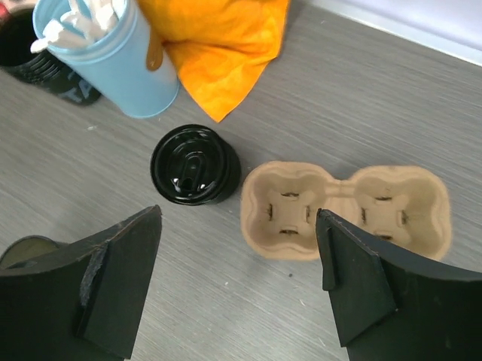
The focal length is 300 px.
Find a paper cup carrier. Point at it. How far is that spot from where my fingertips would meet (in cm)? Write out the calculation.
Where the fingertips would meet: at (236, 215), depth ≈ 14.9 cm
Paper cup carrier: at (346, 207), depth ≈ 31.0 cm
Forward = object depth - fingertip depth = 31.0 - 14.9 = 16.1 cm
Right of the fingertips ≈ 11.3 cm
Down from the fingertips ≈ 1.0 cm
Distance = √(forward² + right² + down²) = √(16.1² + 11.3² + 1.0²) = 19.7 cm
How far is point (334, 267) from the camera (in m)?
0.118
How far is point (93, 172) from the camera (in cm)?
43.2
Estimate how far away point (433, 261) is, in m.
0.081
